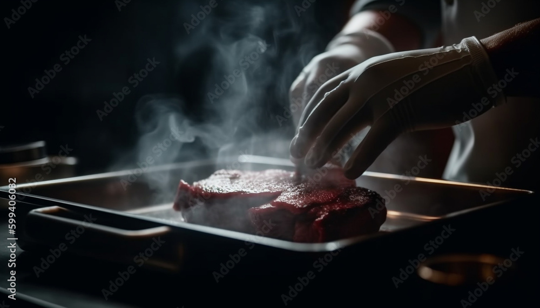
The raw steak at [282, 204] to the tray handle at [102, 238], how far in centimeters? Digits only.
15.8

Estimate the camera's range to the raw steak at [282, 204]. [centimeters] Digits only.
54.6

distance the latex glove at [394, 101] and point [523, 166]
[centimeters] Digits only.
22.1

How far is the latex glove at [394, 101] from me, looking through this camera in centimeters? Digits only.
56.5

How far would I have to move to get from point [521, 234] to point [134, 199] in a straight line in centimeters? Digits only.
41.9

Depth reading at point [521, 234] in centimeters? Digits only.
53.0

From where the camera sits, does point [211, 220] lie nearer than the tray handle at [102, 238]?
no

